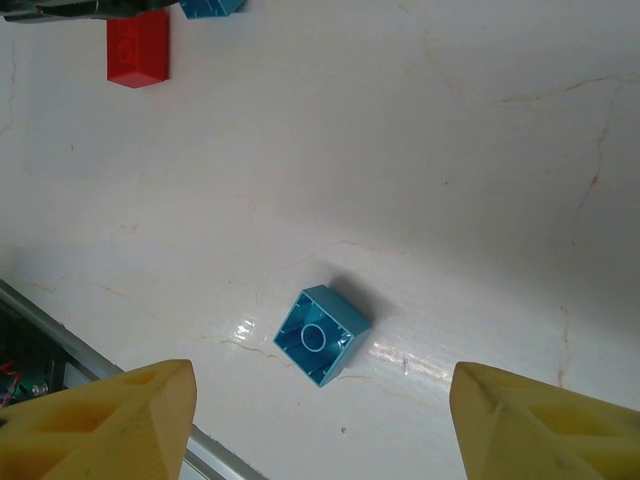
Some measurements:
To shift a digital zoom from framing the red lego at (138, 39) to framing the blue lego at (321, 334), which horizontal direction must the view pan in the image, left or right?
right
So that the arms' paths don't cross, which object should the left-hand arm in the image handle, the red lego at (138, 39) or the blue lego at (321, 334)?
the red lego
